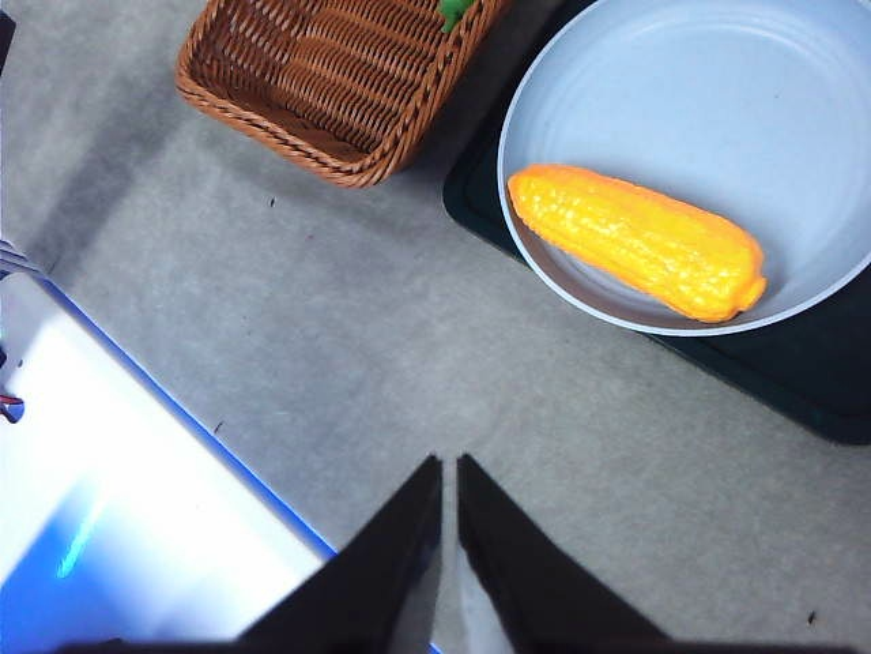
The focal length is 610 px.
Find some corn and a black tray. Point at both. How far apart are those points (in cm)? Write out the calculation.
Corn: pixel (636, 241), depth ≈ 29.2 cm
Black tray: pixel (803, 383), depth ≈ 29.0 cm
Gap in the image plane ≈ 10.3 cm
Depth gap = 29.2 − 29.0 = 0.2 cm
Distance = √(gap in the image plane² + depth gap²) = √(10.3² + 0.2²) = 10.3 cm
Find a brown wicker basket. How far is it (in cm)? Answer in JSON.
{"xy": [320, 75], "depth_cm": 43.0}
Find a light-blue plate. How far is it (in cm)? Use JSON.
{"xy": [708, 82], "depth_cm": 33.4}
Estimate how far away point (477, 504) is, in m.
0.10
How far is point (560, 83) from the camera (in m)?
0.35
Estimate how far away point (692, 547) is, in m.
0.29
